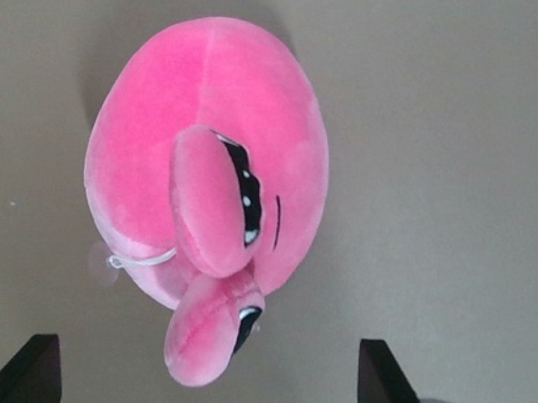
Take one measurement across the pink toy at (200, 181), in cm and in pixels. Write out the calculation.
Physical span ≈ 16.4 cm
Edges: (132, 278), (290, 55)
Span in the image = √((290 − 132)² + (278 − 55)²) = 273 px
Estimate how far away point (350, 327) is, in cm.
43.2
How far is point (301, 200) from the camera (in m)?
0.290
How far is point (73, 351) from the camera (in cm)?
46.0
